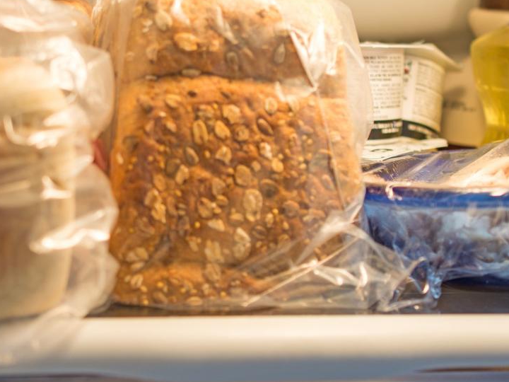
[request] Please report the distance between the lens and the seeded multigrain bread loaf at pixel column 227, row 35. (in centimeters) Digits only.
[reply] 56
